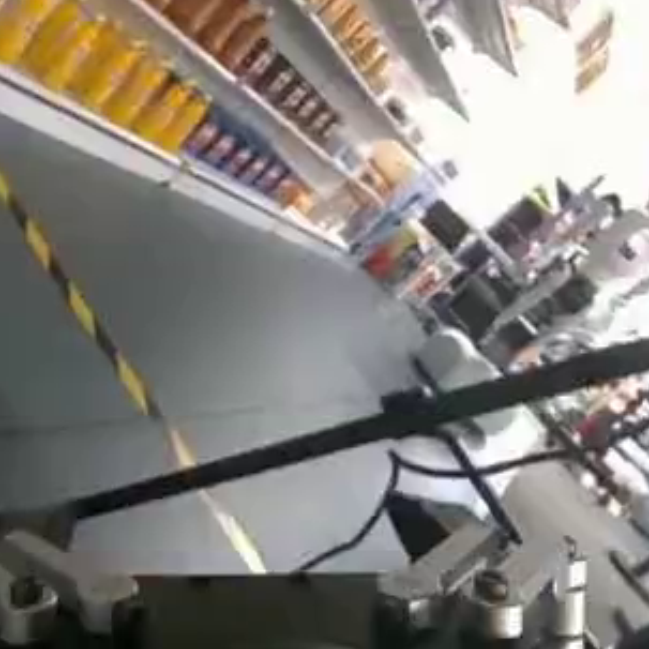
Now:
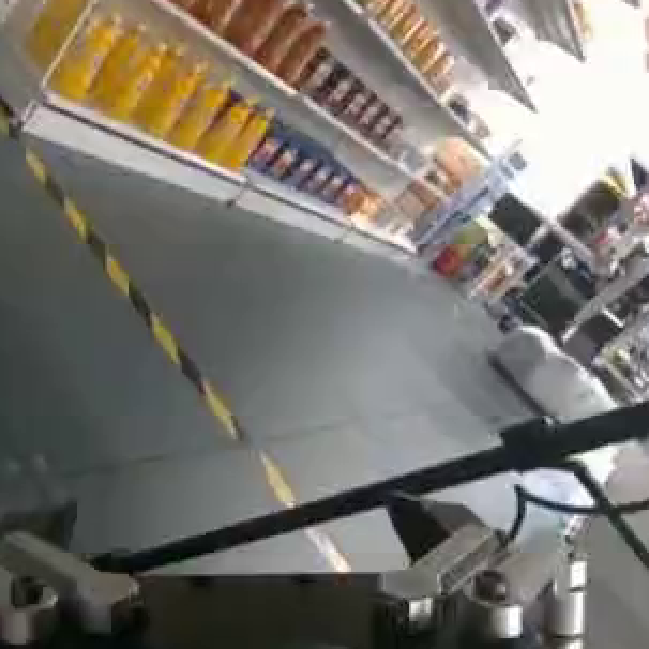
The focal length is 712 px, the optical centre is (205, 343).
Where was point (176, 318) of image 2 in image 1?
[96, 292]
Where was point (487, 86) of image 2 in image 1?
[424, 92]
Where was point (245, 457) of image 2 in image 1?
[154, 432]
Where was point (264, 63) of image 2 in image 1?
[204, 46]
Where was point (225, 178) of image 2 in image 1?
[161, 159]
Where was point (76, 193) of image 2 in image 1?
[1, 159]
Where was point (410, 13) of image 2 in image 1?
[351, 12]
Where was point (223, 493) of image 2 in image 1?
[128, 466]
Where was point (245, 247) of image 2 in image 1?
[175, 230]
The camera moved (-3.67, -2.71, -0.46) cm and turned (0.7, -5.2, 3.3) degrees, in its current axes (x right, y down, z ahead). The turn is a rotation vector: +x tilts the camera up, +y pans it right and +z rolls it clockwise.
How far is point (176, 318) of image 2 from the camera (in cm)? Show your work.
In image 1: (96, 292)
Lens distortion: small
Corrected for the turn = (96, 292) rotated by (-0.7, 5.2, -3.3) degrees = (159, 306)
Disparity in x = 159 - 176 = -17 px
Pixels from centre = 159 - 205 = -46 px
Depth = (focal length * move right - pixels from centre * move ahead) / disparity = (712 * (-3.67) - (-46) * (-0.46)) / (-17) = (-2613.04 - 21.16) / (-17) = -2634.2 / (-17) = 155.0 cm
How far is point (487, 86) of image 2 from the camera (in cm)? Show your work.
In image 1: (424, 92)
Lens distortion: small
Corrected for the turn = (424, 92) rotated by (-0.7, 5.2, -3.3) degrees = (481, 80)
Disparity in x = 481 - 487 = -6 px, too small to triangulate
Estimated depth ~ 368.0 cm
